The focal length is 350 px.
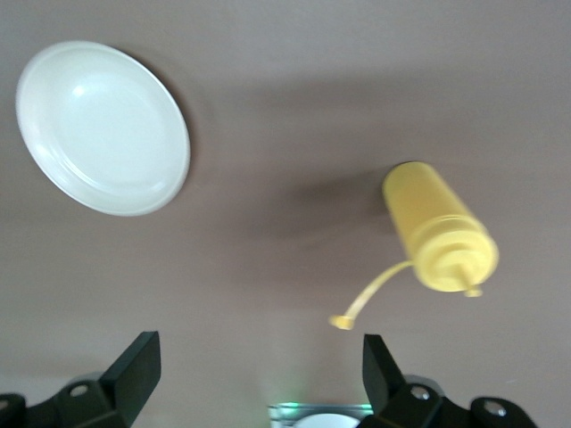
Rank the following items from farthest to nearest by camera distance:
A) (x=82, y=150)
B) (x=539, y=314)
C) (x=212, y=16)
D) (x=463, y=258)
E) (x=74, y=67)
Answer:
(x=539, y=314)
(x=82, y=150)
(x=74, y=67)
(x=212, y=16)
(x=463, y=258)

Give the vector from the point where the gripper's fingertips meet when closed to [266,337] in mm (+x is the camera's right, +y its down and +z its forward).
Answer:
(-24, 140, 398)

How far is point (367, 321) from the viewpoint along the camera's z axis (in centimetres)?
52.9

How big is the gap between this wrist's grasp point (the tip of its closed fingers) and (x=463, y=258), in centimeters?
17.9

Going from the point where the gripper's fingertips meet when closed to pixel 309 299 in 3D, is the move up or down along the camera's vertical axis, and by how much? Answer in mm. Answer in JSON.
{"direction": "down", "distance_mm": 66}

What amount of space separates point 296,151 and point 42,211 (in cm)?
37.2

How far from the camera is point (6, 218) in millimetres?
493

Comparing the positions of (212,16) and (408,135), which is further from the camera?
(408,135)

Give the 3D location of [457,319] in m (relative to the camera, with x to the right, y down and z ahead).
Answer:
(0.254, 0.156, 0.514)

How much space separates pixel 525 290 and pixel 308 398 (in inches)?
15.77

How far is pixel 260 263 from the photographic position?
494mm

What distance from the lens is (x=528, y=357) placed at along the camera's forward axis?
53.7 centimetres

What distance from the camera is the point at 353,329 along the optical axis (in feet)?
1.77

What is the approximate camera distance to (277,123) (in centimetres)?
40.0

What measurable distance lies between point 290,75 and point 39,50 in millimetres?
284

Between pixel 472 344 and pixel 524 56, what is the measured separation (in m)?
0.41

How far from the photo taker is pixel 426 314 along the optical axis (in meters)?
0.51

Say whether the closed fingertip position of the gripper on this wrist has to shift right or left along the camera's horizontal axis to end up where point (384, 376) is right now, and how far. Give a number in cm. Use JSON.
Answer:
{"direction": "right", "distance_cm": 4.3}

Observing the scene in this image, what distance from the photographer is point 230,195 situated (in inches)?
17.64

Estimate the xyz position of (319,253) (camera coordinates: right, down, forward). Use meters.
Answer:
(0.044, 0.053, 0.478)

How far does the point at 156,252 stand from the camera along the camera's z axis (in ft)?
1.64

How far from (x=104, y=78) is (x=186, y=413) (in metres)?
0.62

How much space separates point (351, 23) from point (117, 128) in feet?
0.96

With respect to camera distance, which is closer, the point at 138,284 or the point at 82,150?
the point at 82,150

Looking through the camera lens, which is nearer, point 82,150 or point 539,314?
point 82,150

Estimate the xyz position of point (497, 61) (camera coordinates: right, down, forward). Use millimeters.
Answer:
(216, -159, 352)

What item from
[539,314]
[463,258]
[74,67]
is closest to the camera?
[463,258]
